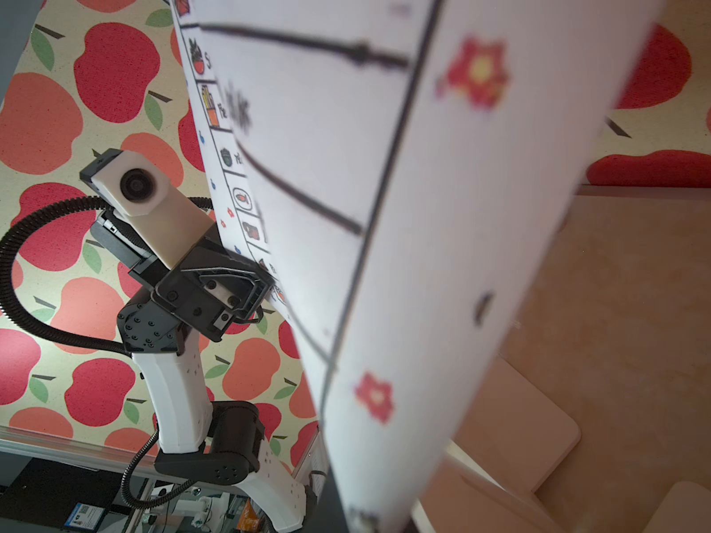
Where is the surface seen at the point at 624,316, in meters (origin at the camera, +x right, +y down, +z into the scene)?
(0.326, 0.057, 0.361)

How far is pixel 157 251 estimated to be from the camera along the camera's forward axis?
253mm

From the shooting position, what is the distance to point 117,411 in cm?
80.2

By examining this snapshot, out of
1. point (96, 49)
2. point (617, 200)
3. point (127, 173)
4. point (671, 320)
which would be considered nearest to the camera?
point (127, 173)

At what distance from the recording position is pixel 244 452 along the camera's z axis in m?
0.442

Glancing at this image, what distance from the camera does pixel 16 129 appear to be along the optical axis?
1.986ft

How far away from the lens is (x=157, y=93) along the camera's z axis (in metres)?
0.651

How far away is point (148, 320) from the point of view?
297 mm

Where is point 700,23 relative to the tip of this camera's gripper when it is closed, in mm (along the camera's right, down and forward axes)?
(272, -227, 132)

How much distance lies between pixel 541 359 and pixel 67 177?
0.970m

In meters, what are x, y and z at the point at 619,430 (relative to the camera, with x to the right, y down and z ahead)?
(0.286, 0.166, 0.326)

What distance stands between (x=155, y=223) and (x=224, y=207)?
7.3 cm

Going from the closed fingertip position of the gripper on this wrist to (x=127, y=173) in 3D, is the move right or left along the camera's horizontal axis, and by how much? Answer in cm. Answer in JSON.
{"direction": "left", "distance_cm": 16.1}

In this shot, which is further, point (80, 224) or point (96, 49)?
point (80, 224)

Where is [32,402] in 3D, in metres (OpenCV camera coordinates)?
(-0.789, 0.309, 0.743)

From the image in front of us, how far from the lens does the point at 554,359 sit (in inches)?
16.24

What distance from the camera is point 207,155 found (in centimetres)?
21.7

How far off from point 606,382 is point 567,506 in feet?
0.451

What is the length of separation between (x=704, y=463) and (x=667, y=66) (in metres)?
0.338

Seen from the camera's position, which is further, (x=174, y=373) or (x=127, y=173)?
(x=174, y=373)

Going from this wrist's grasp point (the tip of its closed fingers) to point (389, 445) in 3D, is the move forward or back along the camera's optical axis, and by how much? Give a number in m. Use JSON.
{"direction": "back", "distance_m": 0.036}

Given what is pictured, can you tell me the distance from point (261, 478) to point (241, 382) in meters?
0.409

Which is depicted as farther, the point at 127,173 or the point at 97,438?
the point at 97,438

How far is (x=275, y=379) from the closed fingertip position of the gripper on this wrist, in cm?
87.1

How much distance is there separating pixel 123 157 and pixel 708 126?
539mm

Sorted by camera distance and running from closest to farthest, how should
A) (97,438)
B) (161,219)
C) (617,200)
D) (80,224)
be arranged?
(161,219), (617,200), (80,224), (97,438)

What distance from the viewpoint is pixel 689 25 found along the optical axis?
0.767 ft
